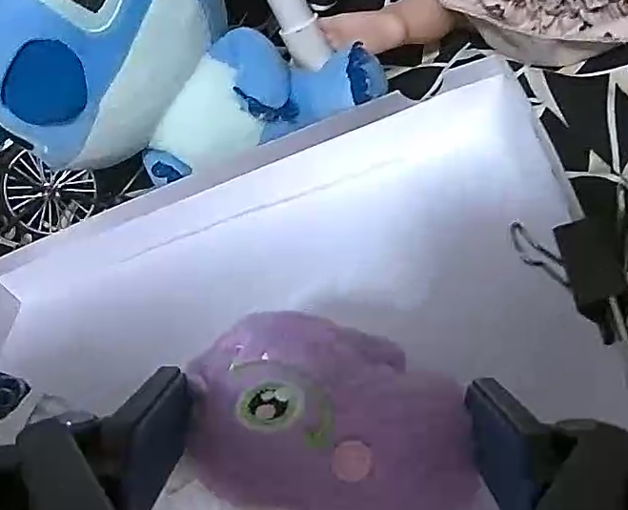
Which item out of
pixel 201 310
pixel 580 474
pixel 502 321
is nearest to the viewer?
pixel 580 474

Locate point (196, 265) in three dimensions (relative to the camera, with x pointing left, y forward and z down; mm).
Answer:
(54, 323, 5)

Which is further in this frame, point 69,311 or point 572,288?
point 69,311

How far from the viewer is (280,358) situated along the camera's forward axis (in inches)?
5.40

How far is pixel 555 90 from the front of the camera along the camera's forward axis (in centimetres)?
30.3

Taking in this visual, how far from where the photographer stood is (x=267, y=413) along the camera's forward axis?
0.131 m

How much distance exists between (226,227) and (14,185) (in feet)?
0.583

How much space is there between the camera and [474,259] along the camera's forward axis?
249mm

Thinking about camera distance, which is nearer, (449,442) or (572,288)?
(449,442)

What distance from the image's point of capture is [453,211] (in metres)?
0.272

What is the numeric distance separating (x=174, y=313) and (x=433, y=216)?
0.390ft

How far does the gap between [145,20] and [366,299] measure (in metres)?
0.153

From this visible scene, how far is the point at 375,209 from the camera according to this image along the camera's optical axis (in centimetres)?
29.5

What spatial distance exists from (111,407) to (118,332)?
45mm

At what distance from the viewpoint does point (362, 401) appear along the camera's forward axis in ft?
0.429

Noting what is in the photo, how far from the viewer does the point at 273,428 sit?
0.130 m

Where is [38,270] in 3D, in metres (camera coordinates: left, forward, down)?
(0.149, 0.364, 0.009)

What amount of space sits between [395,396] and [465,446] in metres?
0.017

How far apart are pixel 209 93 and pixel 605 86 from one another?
18.1cm

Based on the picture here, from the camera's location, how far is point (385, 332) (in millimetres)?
245

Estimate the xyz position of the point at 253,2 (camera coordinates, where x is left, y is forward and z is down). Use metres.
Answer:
(0.035, 0.394, -0.146)

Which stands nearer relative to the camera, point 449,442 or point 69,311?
point 449,442

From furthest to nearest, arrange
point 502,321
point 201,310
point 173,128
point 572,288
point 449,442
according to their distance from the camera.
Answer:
point 173,128, point 201,310, point 502,321, point 572,288, point 449,442
